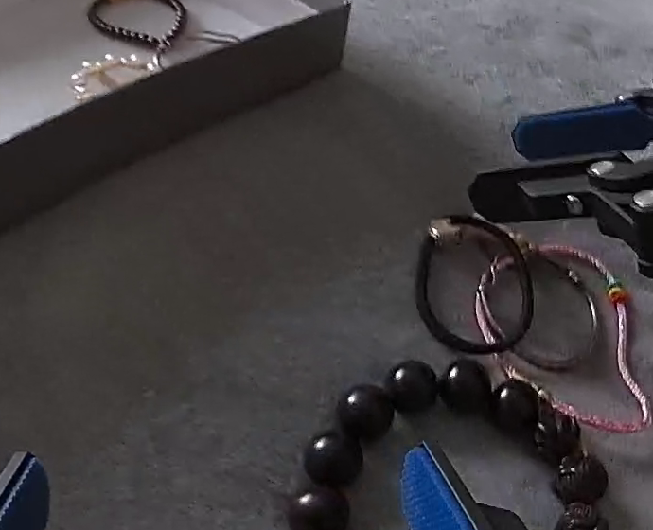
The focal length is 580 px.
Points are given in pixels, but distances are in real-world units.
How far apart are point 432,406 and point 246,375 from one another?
0.169 ft

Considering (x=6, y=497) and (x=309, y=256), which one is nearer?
(x=6, y=497)

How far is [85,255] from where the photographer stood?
17.5 cm

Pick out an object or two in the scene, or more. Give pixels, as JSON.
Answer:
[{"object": "big dark bead bracelet", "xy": [326, 455]}]

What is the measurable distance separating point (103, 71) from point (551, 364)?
0.723 feet

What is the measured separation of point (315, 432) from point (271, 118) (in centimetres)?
13.8

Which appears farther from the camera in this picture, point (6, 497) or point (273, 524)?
point (273, 524)

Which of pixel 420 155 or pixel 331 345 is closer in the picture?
pixel 331 345

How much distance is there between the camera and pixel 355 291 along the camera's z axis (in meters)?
0.180

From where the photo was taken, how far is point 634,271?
0.205 m

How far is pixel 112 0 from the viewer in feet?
0.987

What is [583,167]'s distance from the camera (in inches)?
6.41

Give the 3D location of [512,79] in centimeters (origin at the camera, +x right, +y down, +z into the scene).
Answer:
(9.9, -9.7, 28.4)

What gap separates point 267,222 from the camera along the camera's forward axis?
0.194 metres

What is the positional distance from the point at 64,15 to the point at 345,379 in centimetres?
26.4

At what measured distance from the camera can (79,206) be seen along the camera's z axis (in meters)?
0.189

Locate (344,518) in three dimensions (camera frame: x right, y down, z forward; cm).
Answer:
(0.6, 5.8, 12.6)

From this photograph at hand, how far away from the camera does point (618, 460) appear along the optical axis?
146 mm
